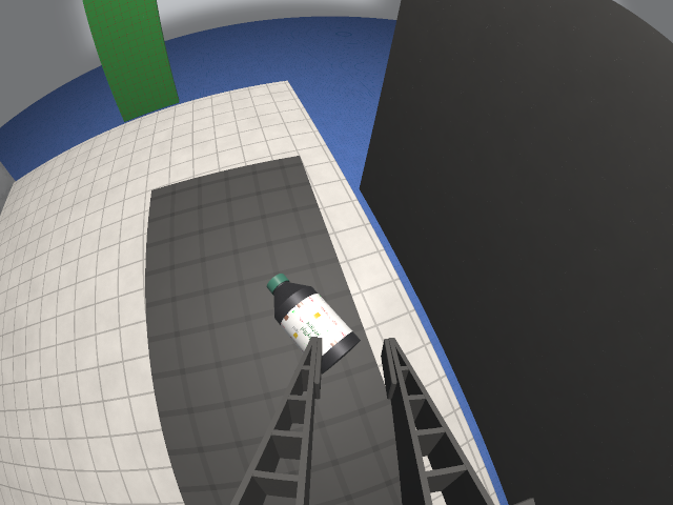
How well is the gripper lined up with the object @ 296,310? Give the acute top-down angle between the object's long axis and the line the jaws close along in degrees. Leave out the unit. 47
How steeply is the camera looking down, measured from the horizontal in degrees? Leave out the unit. 60
